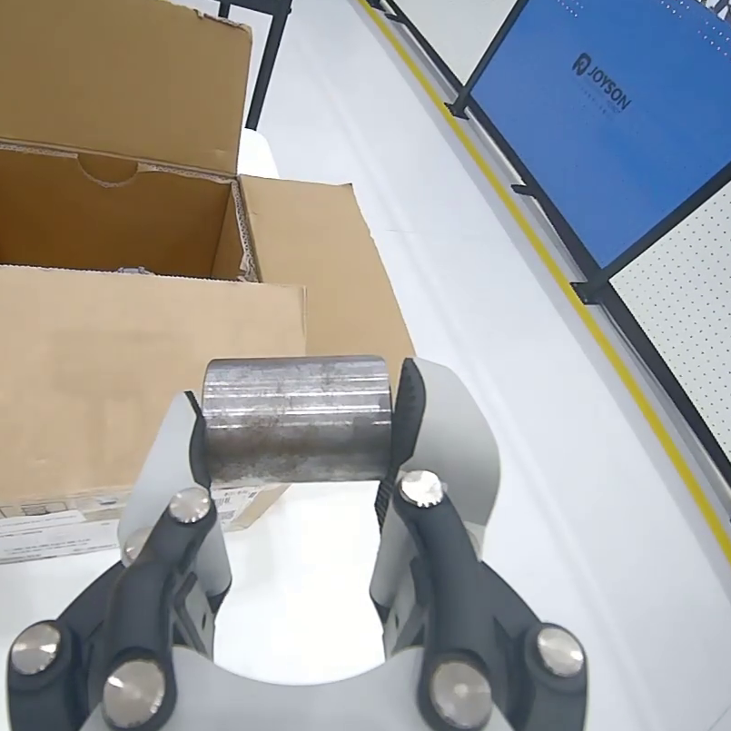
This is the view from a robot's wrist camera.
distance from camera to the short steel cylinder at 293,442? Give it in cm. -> The camera sees the short steel cylinder at 293,442 at a depth of 11.3 cm.
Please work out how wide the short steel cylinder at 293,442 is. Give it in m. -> The estimated width of the short steel cylinder at 293,442 is 0.034 m.
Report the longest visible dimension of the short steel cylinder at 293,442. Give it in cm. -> The actual length of the short steel cylinder at 293,442 is close to 5.0 cm.
